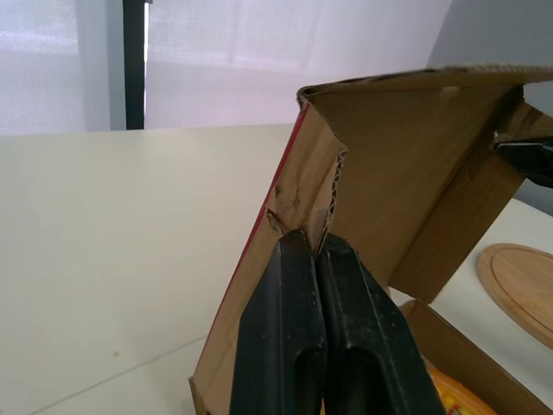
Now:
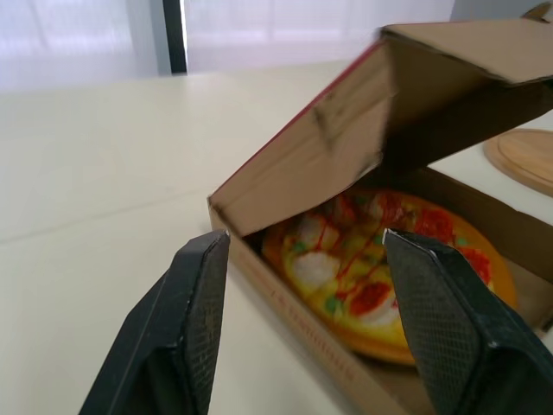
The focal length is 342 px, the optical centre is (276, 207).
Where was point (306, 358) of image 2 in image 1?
out of view
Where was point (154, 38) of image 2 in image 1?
[109, 70]
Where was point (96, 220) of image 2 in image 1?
out of view
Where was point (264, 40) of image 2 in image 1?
[237, 85]
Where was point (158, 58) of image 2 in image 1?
[112, 92]
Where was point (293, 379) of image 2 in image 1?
out of view
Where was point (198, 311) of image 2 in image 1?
on the gripper
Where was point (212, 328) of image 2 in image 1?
on the gripper
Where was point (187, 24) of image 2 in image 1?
[151, 58]
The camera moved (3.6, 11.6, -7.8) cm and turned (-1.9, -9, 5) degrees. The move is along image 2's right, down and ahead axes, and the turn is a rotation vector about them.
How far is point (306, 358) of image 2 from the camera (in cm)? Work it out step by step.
In image 1: out of view, so can't triangulate
Estimated depth ~ 19.7 cm
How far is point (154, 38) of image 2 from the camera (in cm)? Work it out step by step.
In image 1: (109, 70)
Lens distortion: small
Corrected for the turn = (109, 70) rotated by (1.9, 9, -5) degrees = (159, 78)
Shift in y = 78 - 38 = 40 px
Pixels from centre = 78 - 207 = -129 px
Depth = (focal length * move down - pixels from centre * move ahead) / shift = (342 * 11.6 - (-129) * (-7.8)) / 40 = (3967.2 - 1006.2) / 40 = 2961 / 40 = 74.0 cm
